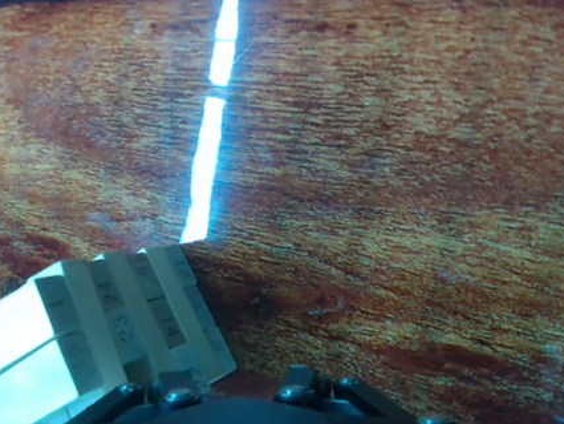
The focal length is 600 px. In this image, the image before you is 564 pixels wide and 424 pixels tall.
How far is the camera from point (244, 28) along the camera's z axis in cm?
30.8

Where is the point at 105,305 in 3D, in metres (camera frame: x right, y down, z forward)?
(-0.080, 0.042, 0.268)

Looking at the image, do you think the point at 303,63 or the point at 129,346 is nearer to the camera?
the point at 129,346

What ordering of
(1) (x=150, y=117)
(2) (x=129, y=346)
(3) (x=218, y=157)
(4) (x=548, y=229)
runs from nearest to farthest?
1. (4) (x=548, y=229)
2. (2) (x=129, y=346)
3. (3) (x=218, y=157)
4. (1) (x=150, y=117)

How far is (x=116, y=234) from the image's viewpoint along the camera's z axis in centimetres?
35.7

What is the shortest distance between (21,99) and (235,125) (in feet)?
0.562

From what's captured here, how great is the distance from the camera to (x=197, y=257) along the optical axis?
32.9 centimetres

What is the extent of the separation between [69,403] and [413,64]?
8.05 inches

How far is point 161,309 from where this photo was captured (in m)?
0.295

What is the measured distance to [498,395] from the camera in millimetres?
258

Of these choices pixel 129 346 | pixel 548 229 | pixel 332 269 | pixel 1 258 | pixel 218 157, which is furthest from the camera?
pixel 1 258

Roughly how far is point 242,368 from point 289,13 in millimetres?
184

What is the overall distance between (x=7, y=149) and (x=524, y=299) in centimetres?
33.2

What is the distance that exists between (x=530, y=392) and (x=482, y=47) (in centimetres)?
14.3

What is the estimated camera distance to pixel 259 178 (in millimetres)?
308

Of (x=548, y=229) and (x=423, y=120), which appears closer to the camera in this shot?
(x=548, y=229)

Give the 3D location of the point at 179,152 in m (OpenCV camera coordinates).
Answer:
(-0.057, -0.033, 0.332)

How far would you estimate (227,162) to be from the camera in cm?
31.7

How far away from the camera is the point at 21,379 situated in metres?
0.248

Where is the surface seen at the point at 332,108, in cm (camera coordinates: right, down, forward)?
(2.4, -4.9, 28.8)

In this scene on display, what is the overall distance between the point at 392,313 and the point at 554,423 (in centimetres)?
7.6

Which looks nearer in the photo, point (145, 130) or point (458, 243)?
point (458, 243)

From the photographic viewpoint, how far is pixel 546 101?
0.801 feet
